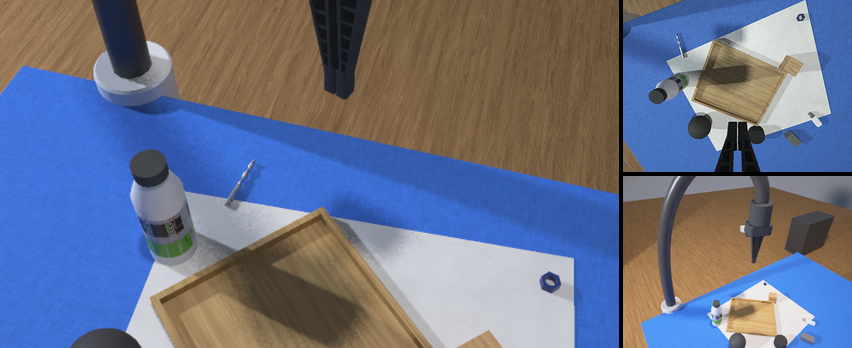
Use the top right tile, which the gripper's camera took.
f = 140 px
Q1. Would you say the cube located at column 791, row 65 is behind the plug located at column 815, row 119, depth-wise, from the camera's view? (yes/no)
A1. no

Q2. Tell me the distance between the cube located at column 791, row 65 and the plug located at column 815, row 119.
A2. 0.199 meters

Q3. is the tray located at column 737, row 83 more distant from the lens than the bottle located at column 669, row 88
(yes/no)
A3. yes

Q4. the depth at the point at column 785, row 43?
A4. 0.357 meters

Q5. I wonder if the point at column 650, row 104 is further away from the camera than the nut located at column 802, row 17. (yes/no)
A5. yes

